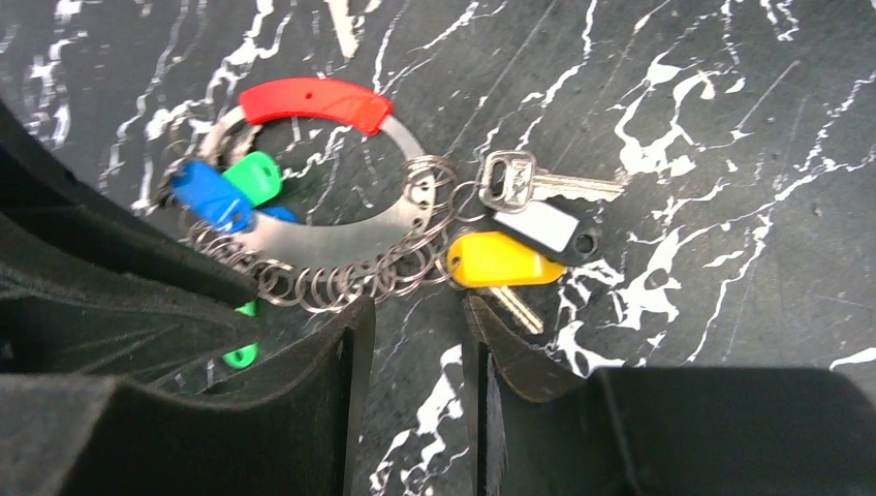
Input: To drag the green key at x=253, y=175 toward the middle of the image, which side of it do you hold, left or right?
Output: right
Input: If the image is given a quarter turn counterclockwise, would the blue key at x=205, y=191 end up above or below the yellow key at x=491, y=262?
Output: below
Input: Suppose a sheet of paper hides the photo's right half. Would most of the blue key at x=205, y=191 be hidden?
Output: no
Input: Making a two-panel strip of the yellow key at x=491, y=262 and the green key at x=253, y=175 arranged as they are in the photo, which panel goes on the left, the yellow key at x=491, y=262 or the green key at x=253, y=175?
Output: the green key
